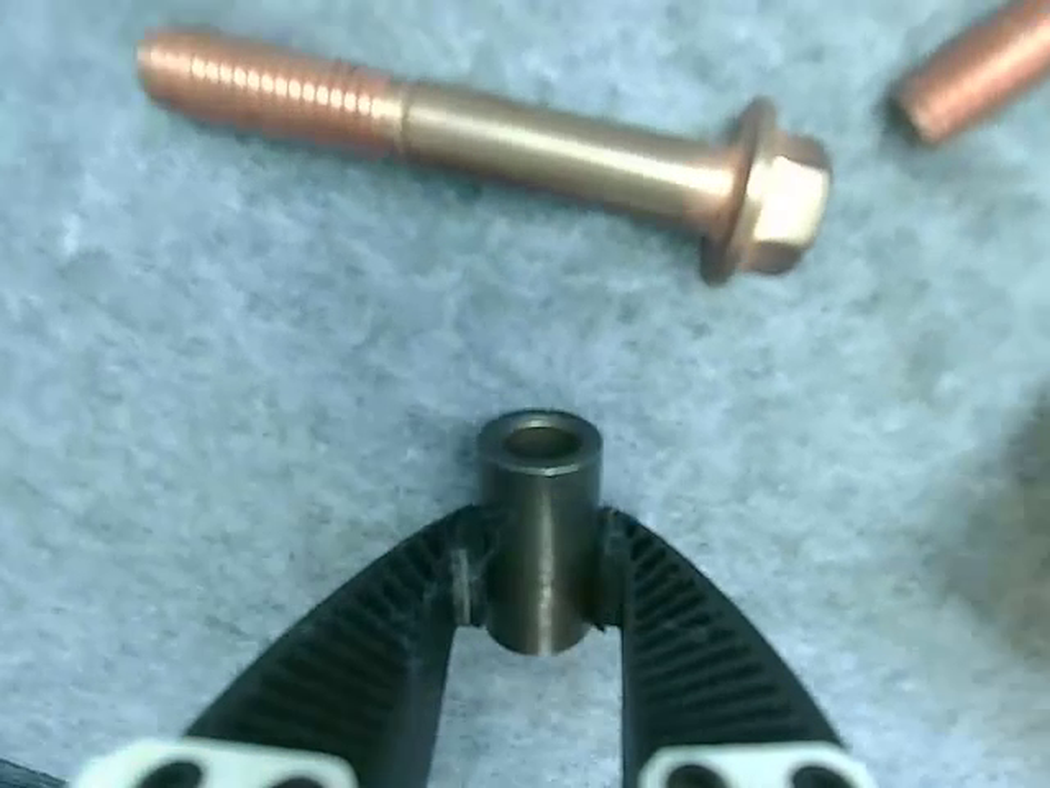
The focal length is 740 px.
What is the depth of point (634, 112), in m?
0.086
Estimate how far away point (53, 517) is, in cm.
12.9
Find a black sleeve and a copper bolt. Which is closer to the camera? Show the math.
Black sleeve: pixel (540, 527), depth ≈ 10.4 cm
Copper bolt: pixel (493, 140), depth ≈ 8.1 cm
Compare the depths: 8.1 < 10.4
Answer: copper bolt
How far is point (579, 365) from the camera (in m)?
0.106
